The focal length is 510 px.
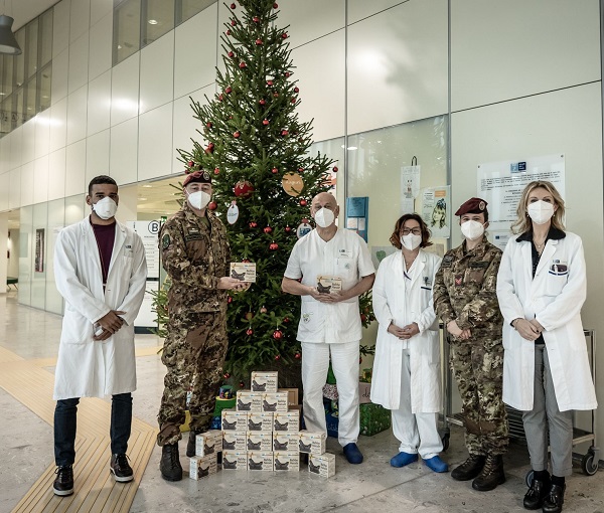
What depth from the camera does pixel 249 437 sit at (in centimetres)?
321

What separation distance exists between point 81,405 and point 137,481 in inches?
82.1

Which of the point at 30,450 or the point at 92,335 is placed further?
the point at 30,450

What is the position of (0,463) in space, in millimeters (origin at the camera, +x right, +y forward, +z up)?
(-1945, 3312, -1334)

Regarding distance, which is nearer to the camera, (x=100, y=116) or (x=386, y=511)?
(x=386, y=511)

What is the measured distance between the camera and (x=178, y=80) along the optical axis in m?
7.88

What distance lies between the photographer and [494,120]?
3.99 meters

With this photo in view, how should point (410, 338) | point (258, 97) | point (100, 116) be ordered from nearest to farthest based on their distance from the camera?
point (410, 338) < point (258, 97) < point (100, 116)

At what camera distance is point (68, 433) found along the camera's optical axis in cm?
287

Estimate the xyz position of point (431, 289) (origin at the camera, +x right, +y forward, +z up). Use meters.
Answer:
(0.84, 3.34, -0.21)

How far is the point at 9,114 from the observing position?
15.7 meters

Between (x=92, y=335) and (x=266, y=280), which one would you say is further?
(x=266, y=280)

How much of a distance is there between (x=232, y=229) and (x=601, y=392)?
9.16 feet

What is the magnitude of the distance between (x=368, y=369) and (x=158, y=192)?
8.37 m

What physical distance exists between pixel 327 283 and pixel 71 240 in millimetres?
1524

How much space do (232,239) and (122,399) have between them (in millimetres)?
1329

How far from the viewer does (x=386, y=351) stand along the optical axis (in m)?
3.38

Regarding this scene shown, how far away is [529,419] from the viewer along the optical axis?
9.09 ft

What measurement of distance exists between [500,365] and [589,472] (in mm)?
972

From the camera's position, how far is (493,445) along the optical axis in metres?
2.99

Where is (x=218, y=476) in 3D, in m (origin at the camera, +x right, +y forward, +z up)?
(-0.50, 3.10, -1.33)

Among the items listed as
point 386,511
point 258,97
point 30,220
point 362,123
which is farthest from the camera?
point 30,220

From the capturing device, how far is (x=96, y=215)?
3.06m
